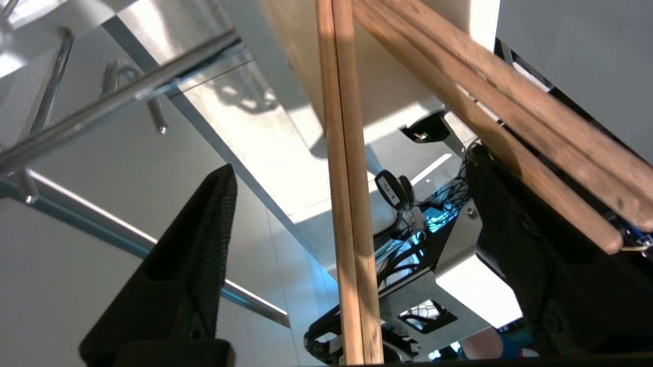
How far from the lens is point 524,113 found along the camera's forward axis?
10.5cm

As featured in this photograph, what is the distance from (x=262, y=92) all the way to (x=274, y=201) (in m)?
0.427

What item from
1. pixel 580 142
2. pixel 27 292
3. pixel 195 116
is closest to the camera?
pixel 580 142

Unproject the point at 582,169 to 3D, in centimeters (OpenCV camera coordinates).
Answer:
(7.7, -0.6, 9.7)

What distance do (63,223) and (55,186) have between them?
0.124ft

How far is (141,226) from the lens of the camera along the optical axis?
41.2 cm

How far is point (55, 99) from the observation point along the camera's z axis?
367 mm

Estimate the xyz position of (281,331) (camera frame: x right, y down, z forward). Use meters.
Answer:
(-0.095, 0.305, 0.705)

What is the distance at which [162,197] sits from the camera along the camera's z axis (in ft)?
1.589

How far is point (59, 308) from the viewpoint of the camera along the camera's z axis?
0.270 metres

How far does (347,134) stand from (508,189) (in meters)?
0.056

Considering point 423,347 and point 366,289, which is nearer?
point 366,289

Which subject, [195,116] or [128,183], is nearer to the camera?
[128,183]

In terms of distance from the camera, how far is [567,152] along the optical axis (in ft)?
0.325

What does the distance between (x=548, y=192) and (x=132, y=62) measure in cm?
67.7

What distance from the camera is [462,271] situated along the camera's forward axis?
345 millimetres

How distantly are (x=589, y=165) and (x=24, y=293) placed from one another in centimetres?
35.5

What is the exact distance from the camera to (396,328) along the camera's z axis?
1.402 ft

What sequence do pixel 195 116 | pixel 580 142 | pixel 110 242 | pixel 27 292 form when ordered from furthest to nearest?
1. pixel 195 116
2. pixel 110 242
3. pixel 27 292
4. pixel 580 142

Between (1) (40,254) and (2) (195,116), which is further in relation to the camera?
(2) (195,116)

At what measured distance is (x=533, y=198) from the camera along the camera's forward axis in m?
0.097

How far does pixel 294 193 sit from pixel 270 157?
205 mm

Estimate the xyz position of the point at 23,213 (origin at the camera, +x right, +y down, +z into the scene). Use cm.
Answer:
(-25.5, 2.1, 27.7)
